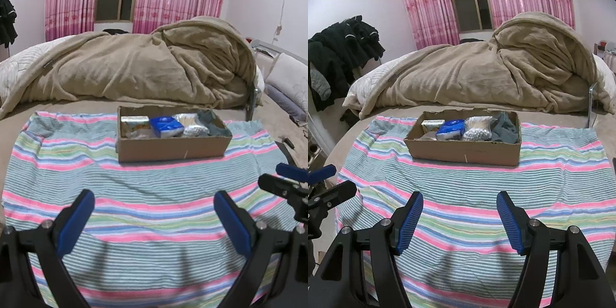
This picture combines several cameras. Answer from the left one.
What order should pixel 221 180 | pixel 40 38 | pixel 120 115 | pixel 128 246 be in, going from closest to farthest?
pixel 128 246
pixel 221 180
pixel 120 115
pixel 40 38

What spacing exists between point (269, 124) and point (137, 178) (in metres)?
0.74

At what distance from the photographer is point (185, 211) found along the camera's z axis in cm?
27.4

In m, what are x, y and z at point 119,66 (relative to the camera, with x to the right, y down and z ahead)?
(-0.122, -0.307, 0.481)

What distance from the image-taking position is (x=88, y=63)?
45.9 cm

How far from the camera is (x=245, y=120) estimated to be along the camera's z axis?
0.62 metres

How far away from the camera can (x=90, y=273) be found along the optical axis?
0.14 m

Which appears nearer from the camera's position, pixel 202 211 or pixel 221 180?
pixel 202 211

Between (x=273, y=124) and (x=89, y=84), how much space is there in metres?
0.90

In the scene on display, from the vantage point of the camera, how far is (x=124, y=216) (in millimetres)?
230

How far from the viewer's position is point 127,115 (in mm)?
372

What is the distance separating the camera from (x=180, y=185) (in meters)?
0.30

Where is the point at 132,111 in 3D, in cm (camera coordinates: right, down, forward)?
(-5.4, -10.4, 37.0)

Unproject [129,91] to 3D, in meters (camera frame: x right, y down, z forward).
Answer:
(-0.087, -0.226, 0.533)

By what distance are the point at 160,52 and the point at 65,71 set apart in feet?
1.26

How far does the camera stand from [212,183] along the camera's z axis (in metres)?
0.31

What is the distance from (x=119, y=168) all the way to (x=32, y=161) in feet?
0.67

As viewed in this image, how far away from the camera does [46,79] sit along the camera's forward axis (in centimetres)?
42.2

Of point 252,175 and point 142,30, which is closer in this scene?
point 252,175

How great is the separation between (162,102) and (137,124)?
0.27 m

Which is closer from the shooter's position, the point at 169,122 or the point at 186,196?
the point at 186,196

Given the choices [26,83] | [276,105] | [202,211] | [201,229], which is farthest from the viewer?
[276,105]

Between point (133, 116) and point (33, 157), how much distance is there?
25.8 cm
